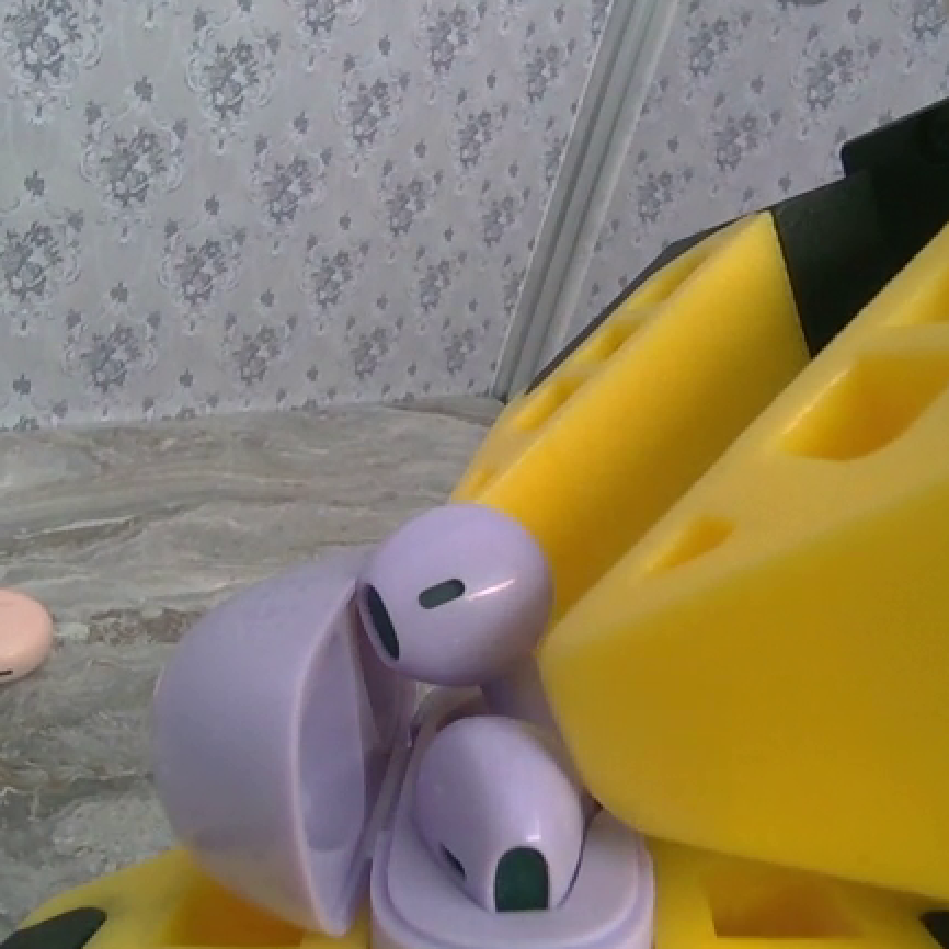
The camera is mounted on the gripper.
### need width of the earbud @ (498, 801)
Approximately 13 mm.

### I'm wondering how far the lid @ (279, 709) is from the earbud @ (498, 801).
I get 17 mm.

